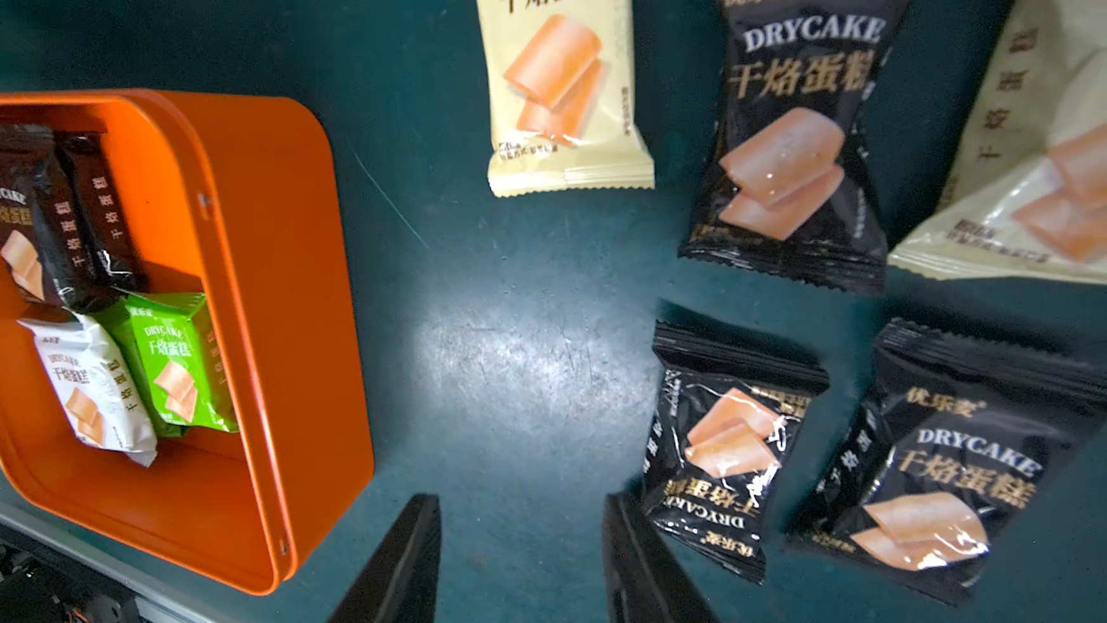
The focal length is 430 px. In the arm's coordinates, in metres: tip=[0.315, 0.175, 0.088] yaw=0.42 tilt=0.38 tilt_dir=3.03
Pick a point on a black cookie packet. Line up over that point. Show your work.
Black cookie packet: at (101, 216)
Going straight down, the gripper lands at: (584, 365)
Offset right in the image ≈ -0.241 m
Offset up in the image ≈ 0.045 m
Image right, in the arm's axes = (cos(yaw), sin(yaw)) = (cos(0.42), sin(0.42)) = (0.913, 0.408)
Image up, in the arm's axes = (-sin(yaw), cos(yaw)) = (-0.408, 0.913)
Move = offset right * image right + offset up * image up = -0.241 * (0.913, 0.408) + 0.045 * (-0.408, 0.913) = (-0.238, -0.057) m
Target = tip + move = (0.315, 0.175) + (-0.238, -0.057) = (0.077, 0.118) m
Length of the move = sqrt((-0.238)^2 + (-0.057)^2) = 0.245 m
Lined up already (within 0.02 m)? 0.245 >= 0.02, so no
